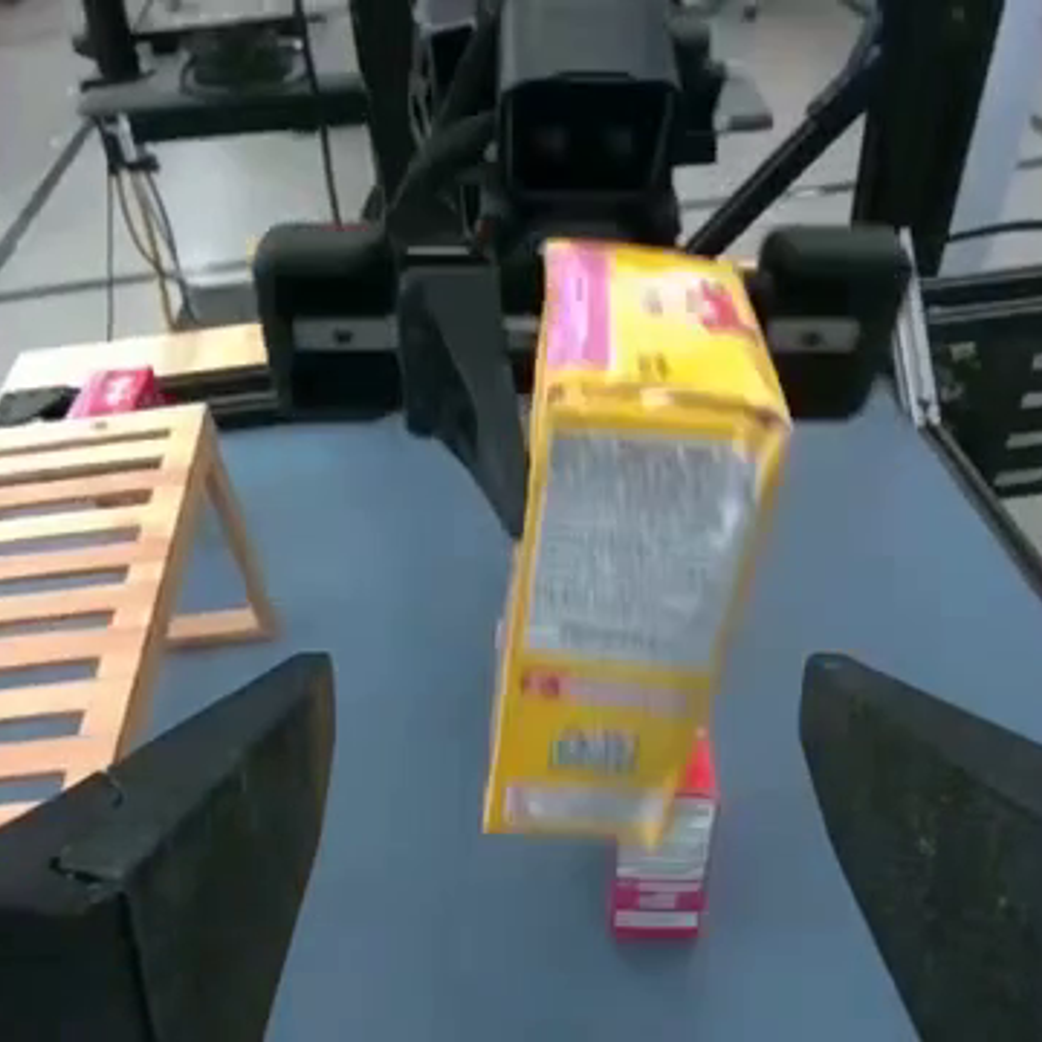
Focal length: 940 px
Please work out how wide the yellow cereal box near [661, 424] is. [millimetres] Looks like 41 millimetres.
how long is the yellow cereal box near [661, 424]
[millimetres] Around 128 millimetres, longest side.
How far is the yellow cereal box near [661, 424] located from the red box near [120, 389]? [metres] 0.538 metres or so.
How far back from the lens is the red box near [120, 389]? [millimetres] Somewhere near 615 millimetres.
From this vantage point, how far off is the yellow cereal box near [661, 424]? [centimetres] Roughly 15.5 centimetres from the viewpoint.
